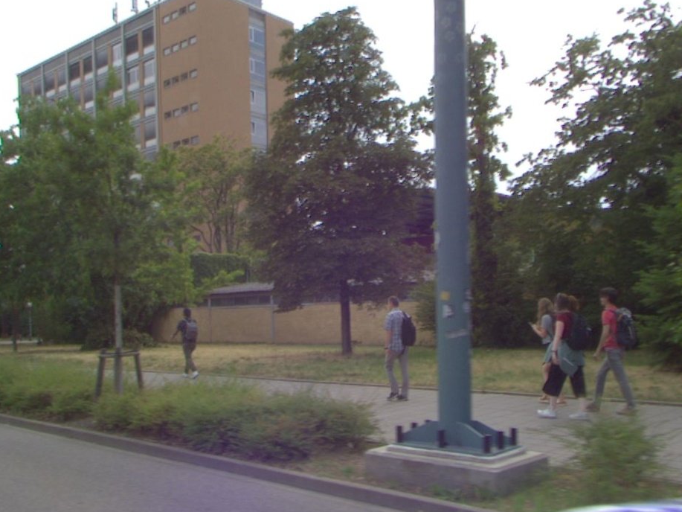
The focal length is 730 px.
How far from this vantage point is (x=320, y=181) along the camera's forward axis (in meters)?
22.1

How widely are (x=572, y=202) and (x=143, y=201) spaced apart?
47.9ft

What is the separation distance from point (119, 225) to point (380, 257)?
55.6 ft

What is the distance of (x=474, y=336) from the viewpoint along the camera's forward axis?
7.02 metres

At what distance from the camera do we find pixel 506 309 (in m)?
27.2

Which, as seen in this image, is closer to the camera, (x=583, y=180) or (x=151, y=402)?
(x=151, y=402)

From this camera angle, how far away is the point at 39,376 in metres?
13.2

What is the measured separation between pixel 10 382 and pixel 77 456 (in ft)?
18.5

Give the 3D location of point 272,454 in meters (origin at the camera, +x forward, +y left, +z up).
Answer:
(7.83, 0.75, -2.09)

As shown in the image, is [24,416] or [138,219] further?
[24,416]

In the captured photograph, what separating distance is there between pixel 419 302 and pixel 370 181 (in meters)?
12.3

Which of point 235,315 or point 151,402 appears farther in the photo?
point 235,315

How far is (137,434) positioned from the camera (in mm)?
10028

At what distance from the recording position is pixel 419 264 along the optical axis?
23.1 m

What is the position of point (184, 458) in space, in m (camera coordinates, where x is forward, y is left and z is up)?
(8.46, 1.87, -2.30)

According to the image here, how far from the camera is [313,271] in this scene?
88.0ft

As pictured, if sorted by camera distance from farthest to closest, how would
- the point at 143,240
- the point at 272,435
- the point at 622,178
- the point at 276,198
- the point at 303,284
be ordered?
the point at 303,284 → the point at 276,198 → the point at 622,178 → the point at 143,240 → the point at 272,435

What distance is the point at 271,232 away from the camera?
23.0 m

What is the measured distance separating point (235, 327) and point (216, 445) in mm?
33909

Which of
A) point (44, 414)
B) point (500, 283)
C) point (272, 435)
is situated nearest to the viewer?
point (272, 435)

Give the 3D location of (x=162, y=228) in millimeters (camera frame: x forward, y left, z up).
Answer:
(11694, 2864, 426)

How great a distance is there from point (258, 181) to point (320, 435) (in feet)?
53.5

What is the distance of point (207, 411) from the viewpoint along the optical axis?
8.76m
